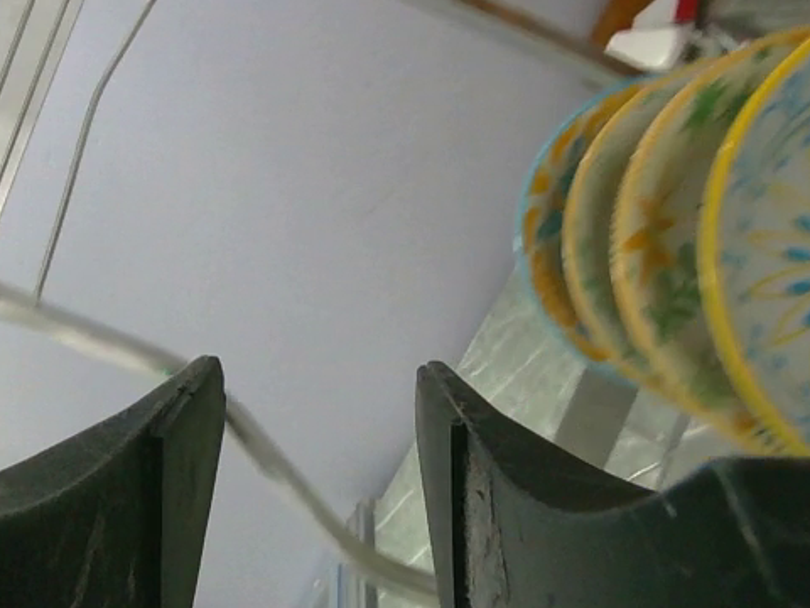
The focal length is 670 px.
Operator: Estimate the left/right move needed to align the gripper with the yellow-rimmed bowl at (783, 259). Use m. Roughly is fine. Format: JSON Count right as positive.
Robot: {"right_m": 0.11}
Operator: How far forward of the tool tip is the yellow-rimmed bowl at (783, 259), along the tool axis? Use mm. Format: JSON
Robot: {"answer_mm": 28}
